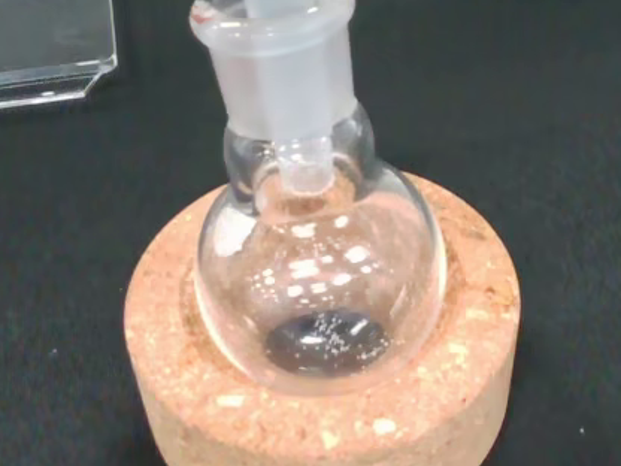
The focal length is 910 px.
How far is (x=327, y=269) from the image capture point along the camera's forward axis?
0.164 meters

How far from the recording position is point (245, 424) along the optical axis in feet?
0.525

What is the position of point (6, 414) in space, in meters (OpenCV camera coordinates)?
(-0.064, 0.038, 0.203)

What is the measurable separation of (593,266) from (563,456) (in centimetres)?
5.6

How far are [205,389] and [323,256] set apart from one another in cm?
3.1

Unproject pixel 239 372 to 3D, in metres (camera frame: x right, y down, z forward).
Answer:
(-0.013, 0.025, 0.168)

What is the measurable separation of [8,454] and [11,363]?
0.024 metres

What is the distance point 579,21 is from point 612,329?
14.1 centimetres

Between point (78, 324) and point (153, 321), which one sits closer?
point (153, 321)

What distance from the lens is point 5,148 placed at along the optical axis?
10.68 inches

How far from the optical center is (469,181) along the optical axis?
9.90 inches

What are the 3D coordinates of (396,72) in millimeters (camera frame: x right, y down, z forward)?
(28, -52, 293)

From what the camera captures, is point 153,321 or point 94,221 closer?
point 153,321

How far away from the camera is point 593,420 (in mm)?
193

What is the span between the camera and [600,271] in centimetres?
22.4

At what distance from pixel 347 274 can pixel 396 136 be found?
111 mm

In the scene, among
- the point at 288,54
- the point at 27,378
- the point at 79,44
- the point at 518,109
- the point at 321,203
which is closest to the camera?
the point at 288,54

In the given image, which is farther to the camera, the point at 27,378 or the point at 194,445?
the point at 27,378

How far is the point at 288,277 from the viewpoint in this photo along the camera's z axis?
0.539 feet

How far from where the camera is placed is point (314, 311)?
0.538ft

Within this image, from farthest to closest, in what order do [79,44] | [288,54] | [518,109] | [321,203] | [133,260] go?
[79,44], [518,109], [133,260], [321,203], [288,54]

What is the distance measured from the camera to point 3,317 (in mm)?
223

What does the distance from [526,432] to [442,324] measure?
3.6 centimetres
